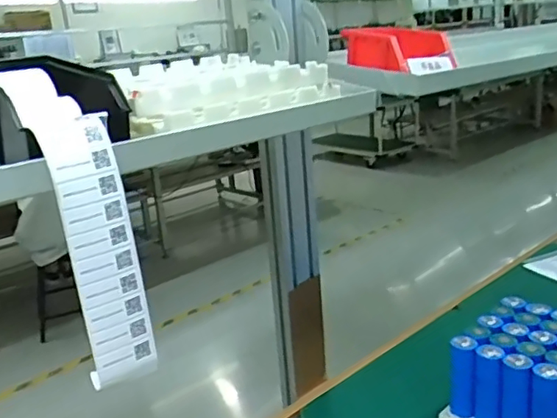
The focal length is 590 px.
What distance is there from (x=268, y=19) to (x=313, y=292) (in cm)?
46.6

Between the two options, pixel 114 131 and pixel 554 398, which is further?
pixel 554 398

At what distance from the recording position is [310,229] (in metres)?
1.017

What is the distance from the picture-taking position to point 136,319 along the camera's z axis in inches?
20.47

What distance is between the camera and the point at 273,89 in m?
0.628

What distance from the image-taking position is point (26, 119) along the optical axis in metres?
0.466

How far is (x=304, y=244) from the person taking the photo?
1009 millimetres

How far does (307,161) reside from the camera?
0.975m

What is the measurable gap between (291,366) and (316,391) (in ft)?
0.205

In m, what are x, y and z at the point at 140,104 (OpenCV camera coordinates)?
(-0.129, -0.099, 0.550)

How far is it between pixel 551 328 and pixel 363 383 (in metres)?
0.340

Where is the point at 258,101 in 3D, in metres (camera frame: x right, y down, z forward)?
(-0.021, -0.113, 0.615)

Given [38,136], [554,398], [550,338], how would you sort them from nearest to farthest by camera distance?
[38,136] < [554,398] < [550,338]

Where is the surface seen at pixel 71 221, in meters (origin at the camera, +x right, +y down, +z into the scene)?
(-0.168, 0.010, 0.472)

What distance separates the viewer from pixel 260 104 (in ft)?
2.020

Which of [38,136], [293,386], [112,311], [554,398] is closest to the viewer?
[38,136]

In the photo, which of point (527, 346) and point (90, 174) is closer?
point (90, 174)

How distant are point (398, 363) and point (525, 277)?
0.512 m

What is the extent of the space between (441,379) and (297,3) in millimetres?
716

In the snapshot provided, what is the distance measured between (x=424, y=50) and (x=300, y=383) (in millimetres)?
605

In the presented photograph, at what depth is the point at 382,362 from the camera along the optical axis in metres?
1.162

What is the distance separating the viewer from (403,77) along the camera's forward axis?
31.92 inches

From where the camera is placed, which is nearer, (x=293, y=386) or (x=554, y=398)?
(x=554, y=398)
